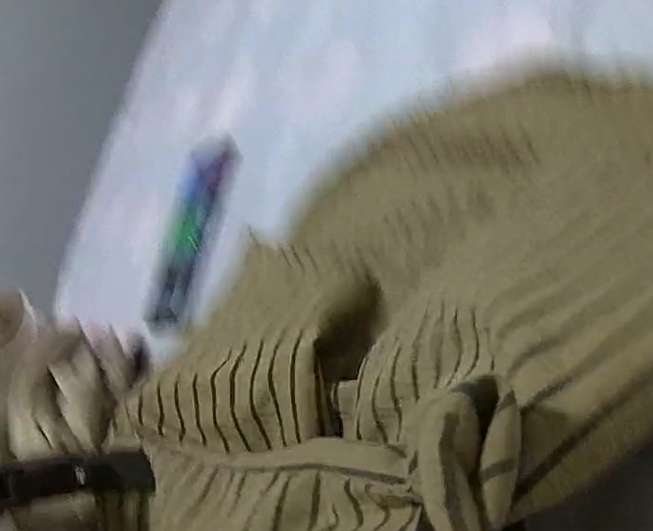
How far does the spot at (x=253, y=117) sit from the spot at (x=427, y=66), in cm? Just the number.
28.5
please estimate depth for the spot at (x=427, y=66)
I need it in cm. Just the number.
48.2
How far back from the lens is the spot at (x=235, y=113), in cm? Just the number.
79.3
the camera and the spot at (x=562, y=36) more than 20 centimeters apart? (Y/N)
Y
